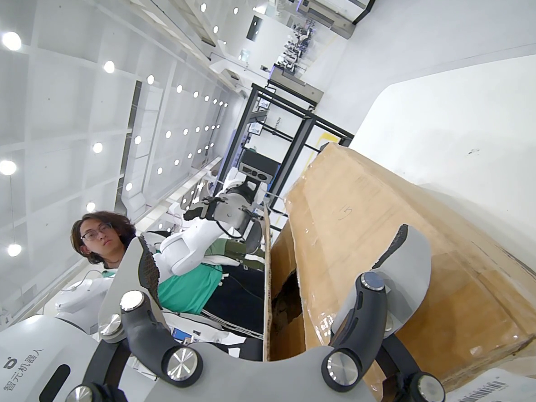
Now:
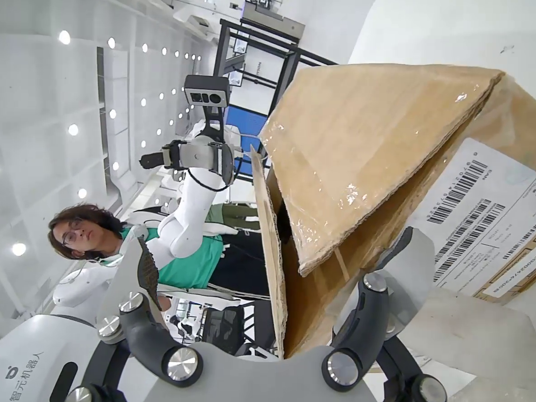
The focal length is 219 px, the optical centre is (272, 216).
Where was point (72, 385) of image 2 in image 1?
[64, 387]
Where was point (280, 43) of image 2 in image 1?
[300, 109]
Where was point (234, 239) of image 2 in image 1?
[233, 271]
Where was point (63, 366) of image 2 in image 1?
[57, 368]
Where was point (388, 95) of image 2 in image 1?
[370, 184]
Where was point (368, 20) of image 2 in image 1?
[374, 106]
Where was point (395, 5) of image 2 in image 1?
[396, 99]
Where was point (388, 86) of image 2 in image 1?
[370, 178]
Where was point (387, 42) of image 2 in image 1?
[386, 127]
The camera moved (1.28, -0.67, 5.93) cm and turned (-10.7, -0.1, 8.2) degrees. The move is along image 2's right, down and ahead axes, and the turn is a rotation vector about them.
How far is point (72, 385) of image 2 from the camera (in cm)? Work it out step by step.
Match in image 1: (64, 387)
Lens distortion: too large to triangulate
Depth by eye ≈ 32.8 cm
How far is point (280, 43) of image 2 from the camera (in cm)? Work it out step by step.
Match in image 1: (300, 109)
Lens distortion: too large to triangulate
Depth by eye ≈ 113.0 cm
